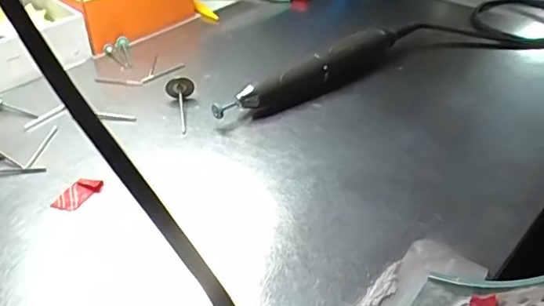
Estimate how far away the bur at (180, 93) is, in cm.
37.4
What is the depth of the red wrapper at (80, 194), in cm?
30.8
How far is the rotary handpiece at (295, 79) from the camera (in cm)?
39.0
